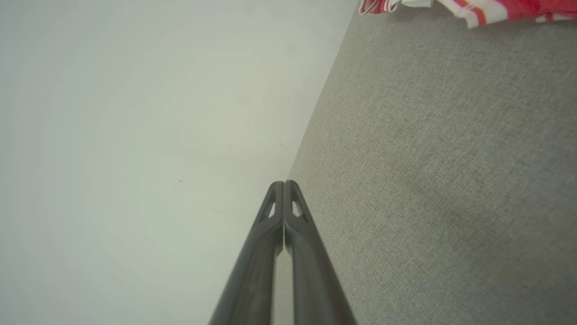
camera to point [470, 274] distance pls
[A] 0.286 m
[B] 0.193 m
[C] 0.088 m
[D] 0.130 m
[D] 0.130 m
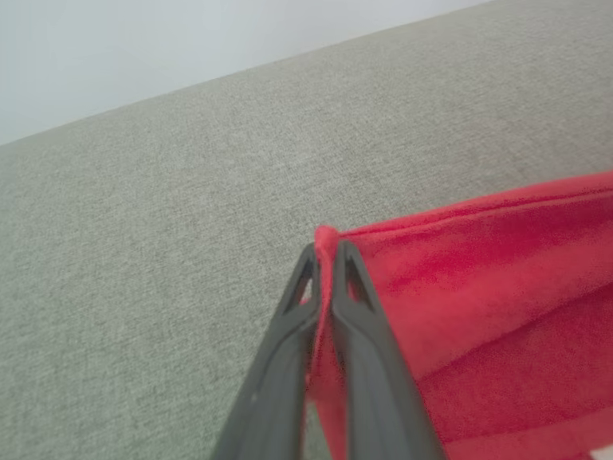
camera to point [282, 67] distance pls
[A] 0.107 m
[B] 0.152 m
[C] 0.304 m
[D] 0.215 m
[C] 0.304 m
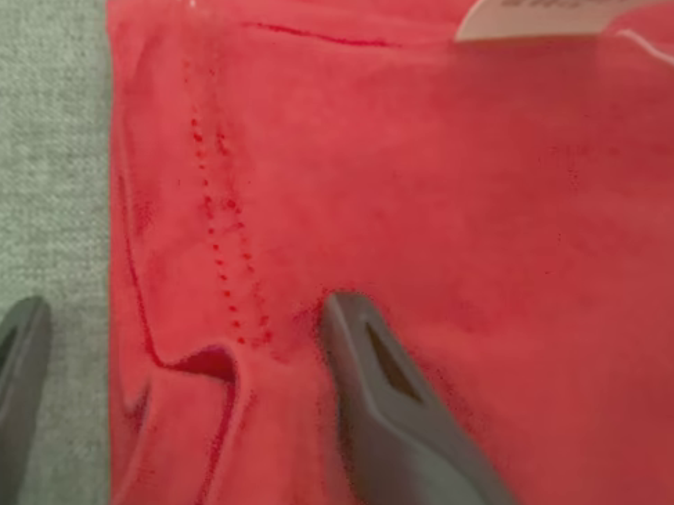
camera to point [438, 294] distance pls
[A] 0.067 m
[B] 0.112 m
[B] 0.112 m
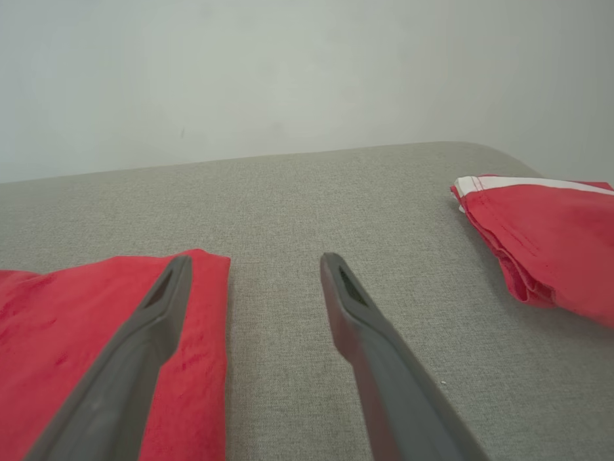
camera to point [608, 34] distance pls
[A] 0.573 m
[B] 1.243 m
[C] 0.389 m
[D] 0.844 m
[A] 0.573 m
